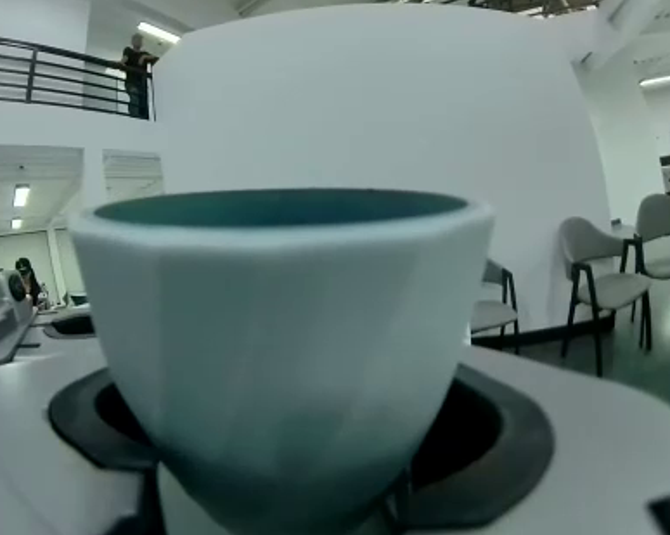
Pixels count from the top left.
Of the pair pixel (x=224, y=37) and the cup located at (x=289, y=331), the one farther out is pixel (x=224, y=37).
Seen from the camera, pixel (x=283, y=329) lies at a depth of 0.07 m.
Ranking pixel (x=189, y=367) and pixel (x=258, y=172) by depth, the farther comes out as pixel (x=258, y=172).
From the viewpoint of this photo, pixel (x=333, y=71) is 1.59 m away.
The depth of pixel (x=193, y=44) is 1.97 m.
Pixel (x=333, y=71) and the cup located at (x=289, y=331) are 2.09 m apart.
